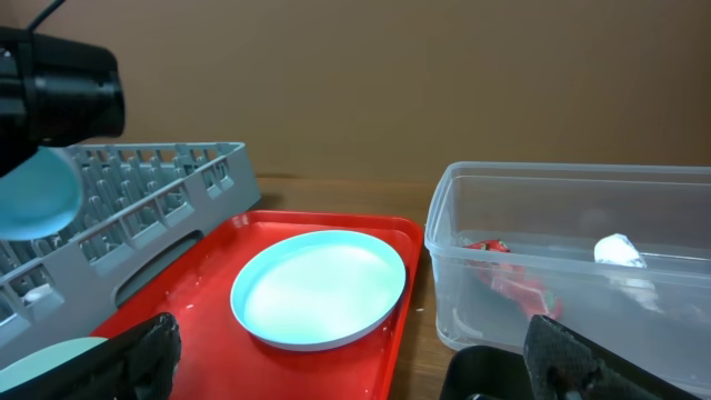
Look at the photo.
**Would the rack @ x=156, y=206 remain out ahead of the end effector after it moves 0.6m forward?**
Nope

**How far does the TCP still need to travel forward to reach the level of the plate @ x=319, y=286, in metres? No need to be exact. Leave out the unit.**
0.25

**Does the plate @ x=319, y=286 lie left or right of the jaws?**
left

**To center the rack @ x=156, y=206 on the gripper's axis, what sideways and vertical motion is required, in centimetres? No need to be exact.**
left by 24; down by 12

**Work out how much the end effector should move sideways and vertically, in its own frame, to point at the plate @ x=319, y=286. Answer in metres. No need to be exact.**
left by 0.04; down by 0.18

